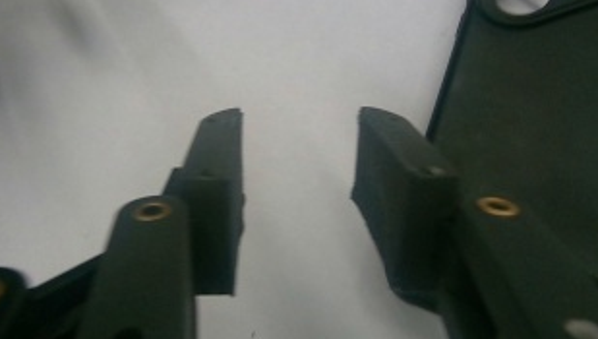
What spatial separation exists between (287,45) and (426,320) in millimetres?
128

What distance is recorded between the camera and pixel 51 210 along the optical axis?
0.208 meters

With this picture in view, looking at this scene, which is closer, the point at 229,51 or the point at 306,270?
the point at 306,270

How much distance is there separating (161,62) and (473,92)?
15.2 cm

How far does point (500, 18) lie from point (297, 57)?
82mm

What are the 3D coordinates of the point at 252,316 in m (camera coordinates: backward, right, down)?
(-0.158, -0.018, 0.055)

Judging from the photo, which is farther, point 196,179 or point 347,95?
point 347,95

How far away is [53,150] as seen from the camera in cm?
22.2

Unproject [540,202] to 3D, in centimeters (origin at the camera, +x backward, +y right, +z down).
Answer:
(-13.2, 7.2, 1.0)

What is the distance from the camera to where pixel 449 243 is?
0.252 feet

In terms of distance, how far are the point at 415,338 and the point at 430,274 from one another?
0.068 meters

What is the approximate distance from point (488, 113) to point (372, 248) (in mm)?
61

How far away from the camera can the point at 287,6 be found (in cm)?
20.2

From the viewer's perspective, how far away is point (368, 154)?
98 millimetres

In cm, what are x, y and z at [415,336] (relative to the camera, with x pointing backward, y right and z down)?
(-13.9, 3.7, 5.3)

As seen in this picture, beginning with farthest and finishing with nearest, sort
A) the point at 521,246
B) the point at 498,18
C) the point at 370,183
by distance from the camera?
the point at 498,18 → the point at 370,183 → the point at 521,246

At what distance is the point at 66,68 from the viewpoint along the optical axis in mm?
242

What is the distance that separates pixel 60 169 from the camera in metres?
0.216

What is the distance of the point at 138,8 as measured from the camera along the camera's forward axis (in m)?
0.238

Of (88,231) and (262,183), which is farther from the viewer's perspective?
(88,231)

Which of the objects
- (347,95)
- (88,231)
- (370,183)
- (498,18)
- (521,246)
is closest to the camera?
(521,246)

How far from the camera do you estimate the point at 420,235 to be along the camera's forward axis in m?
0.079

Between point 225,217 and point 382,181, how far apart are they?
0.109ft
